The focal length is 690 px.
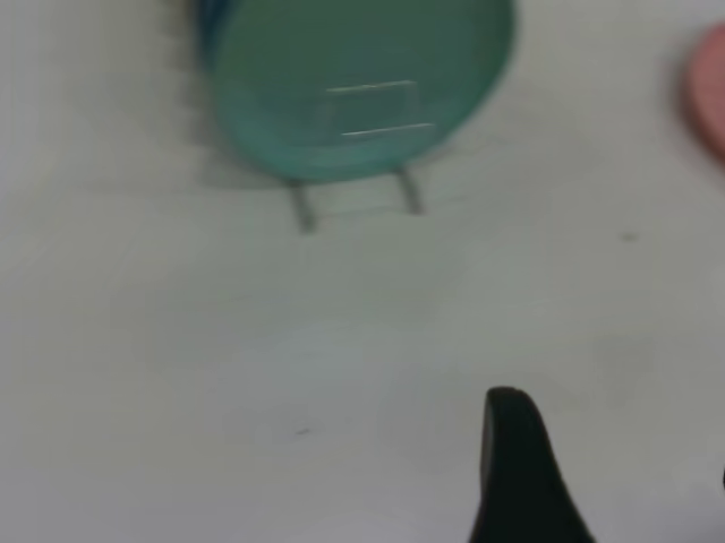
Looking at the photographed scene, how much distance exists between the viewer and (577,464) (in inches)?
17.95

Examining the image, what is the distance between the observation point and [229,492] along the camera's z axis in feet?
1.370

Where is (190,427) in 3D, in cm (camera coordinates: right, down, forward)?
(-11.1, 9.2, 43.2)

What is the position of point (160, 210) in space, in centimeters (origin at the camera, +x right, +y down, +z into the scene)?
(-14.9, -4.9, 49.5)

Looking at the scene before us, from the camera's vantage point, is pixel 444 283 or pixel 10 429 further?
pixel 444 283

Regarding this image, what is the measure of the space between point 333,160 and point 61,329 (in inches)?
8.58

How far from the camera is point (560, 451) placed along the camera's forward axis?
1.502ft

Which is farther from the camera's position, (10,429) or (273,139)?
(273,139)

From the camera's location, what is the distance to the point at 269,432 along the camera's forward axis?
0.436 m

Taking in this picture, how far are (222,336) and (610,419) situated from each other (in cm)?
26.6

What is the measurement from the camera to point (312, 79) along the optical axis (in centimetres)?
45.0

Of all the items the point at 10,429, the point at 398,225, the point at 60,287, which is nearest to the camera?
the point at 10,429

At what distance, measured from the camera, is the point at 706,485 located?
462 millimetres

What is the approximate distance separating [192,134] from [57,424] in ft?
0.760

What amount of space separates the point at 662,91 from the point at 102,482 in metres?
0.542

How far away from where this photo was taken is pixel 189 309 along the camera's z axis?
46.6 centimetres

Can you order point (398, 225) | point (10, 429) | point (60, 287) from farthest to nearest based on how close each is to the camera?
point (398, 225), point (60, 287), point (10, 429)

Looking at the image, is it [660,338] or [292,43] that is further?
[660,338]

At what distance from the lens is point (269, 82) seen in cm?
44.0

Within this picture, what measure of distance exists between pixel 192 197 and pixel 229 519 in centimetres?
22.7

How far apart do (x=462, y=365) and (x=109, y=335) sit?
234 mm

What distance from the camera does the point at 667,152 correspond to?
586mm

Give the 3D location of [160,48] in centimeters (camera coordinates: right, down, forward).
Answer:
(-16.8, -18.6, 55.9)
